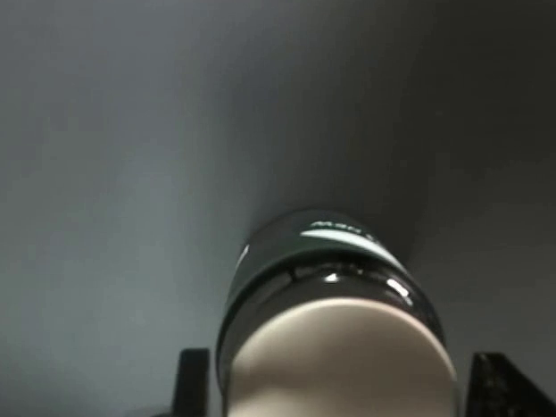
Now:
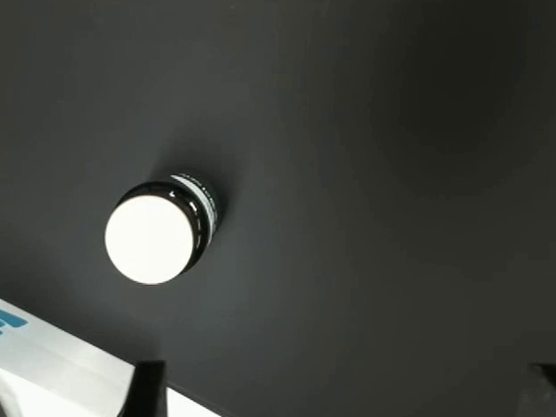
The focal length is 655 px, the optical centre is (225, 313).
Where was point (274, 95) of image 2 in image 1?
[496, 45]
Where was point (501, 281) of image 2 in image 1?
out of view
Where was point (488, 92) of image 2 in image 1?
out of view
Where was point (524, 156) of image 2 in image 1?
out of view
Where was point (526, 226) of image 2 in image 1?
out of view
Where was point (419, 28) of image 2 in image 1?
out of view
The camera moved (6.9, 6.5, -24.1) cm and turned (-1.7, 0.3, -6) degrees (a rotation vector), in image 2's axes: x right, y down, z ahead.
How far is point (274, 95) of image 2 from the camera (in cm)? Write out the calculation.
In image 1: (496, 45)
Lens distortion: small
With the camera's turn undone = (496, 45) rotated by (1.7, -0.3, 6) degrees = (523, 53)
Disparity in x = 523 − 274 = 249 px
Pixels from centre = 523 − 225 = 298 px
Depth = (focal length × move right − pixels from centre × move ahead) / disparity = (655 × 6.9 − 298 × (-24.1)) / 249 = (4519.5 − (-7181.8)) / 249 = 11701.3 / 249 = 47.0 cm
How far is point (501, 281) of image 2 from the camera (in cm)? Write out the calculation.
In image 1: out of view, so can't triangulate
Depth ≈ 49.7 cm
